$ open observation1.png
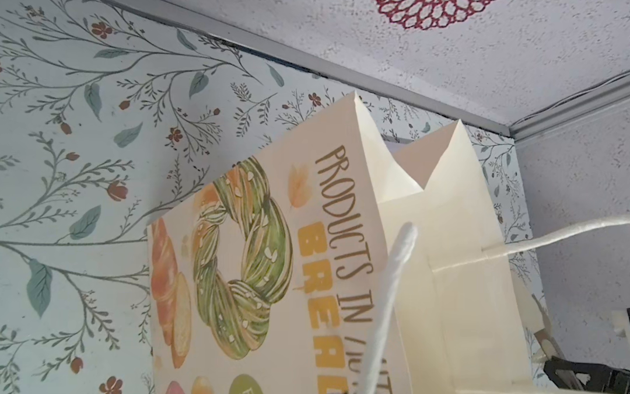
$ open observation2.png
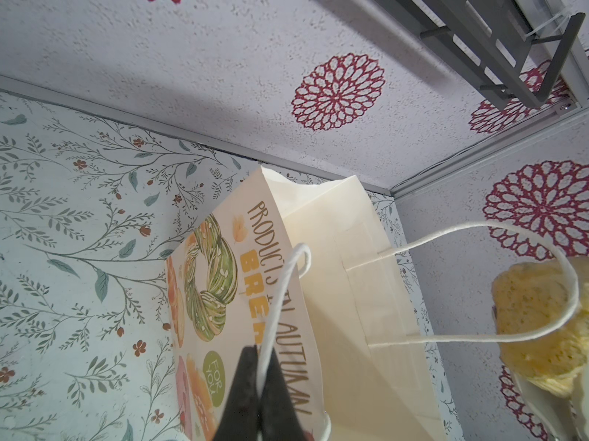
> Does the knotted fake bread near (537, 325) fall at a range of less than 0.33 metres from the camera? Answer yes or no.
Yes
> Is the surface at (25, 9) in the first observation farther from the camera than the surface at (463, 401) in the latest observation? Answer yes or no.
No
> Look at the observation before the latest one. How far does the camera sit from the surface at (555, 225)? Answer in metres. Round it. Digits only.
0.76
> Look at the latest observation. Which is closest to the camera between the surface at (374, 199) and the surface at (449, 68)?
surface at (449, 68)
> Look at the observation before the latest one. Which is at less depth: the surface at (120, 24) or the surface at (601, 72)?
surface at (120, 24)
